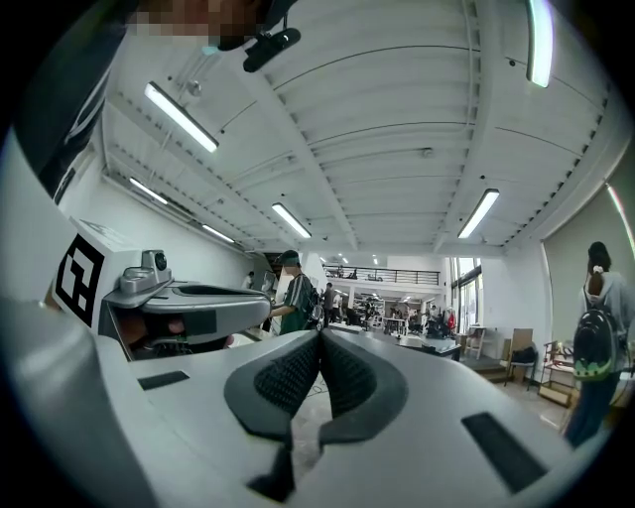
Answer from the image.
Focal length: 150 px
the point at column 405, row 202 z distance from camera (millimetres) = 2395
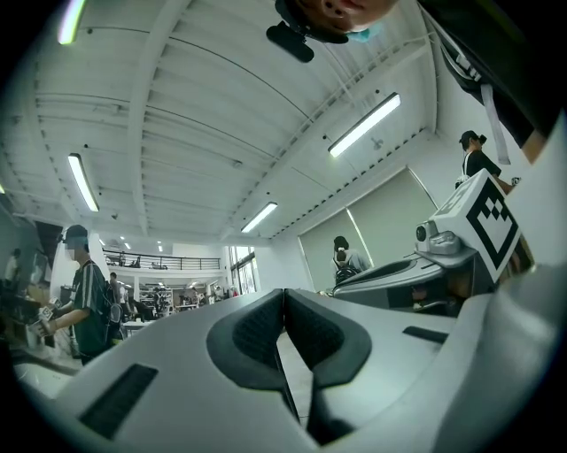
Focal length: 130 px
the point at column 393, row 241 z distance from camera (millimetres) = 2793
